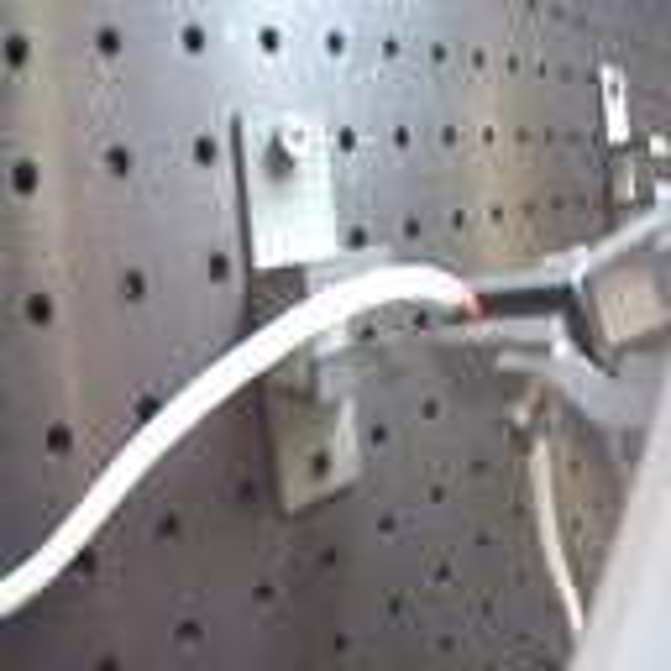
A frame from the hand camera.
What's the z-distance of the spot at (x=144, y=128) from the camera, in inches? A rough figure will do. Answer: 5 inches.
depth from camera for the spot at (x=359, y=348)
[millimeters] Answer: 143 millimeters.
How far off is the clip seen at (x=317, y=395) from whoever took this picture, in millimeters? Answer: 136 millimeters.
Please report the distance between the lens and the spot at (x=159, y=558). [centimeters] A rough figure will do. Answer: 14 centimeters.
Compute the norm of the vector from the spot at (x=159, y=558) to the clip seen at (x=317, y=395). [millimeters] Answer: 55 millimeters.
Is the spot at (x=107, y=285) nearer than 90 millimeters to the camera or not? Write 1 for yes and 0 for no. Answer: 0
